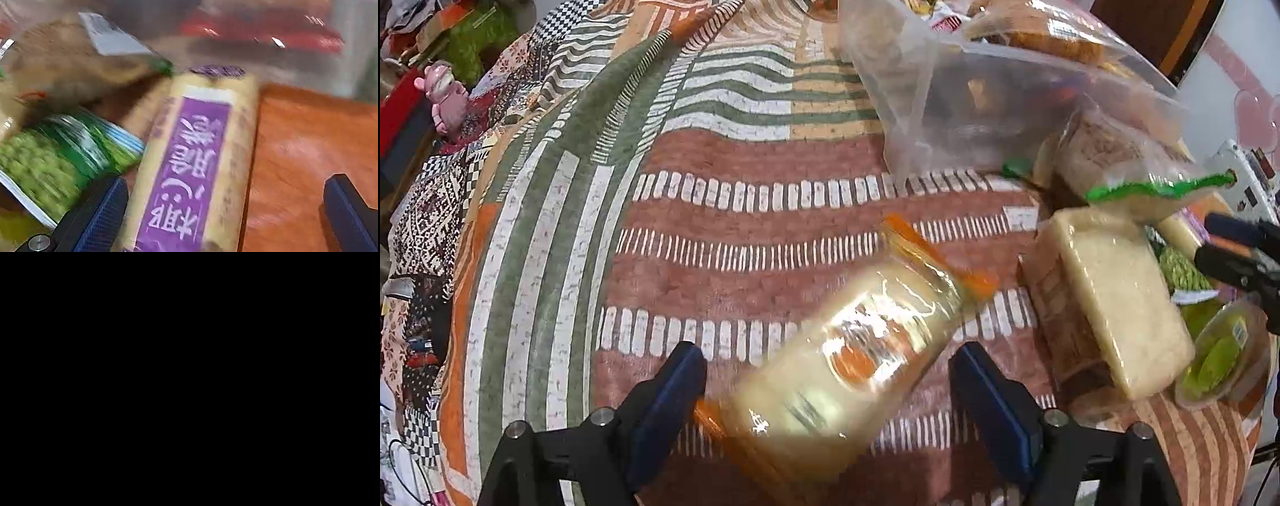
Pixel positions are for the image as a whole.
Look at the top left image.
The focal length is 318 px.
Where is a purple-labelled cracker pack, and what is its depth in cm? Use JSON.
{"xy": [191, 196], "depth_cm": 10.9}
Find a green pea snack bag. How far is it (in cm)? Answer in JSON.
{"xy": [60, 166], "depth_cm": 11.7}
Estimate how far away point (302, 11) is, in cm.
12.8
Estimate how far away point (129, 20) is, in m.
0.164
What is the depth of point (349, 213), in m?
0.088
